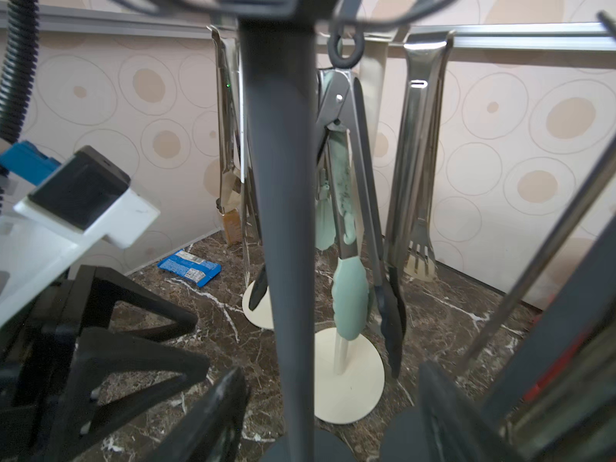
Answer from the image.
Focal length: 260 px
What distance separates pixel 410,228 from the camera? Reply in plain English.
It's 7.8in away.

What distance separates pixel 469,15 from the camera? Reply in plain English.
It's 16.1in away.

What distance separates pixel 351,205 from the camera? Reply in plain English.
It's 8.1in away.

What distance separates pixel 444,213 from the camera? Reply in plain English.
It's 22.7in away.

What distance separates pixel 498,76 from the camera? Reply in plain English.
It's 16.3in away.

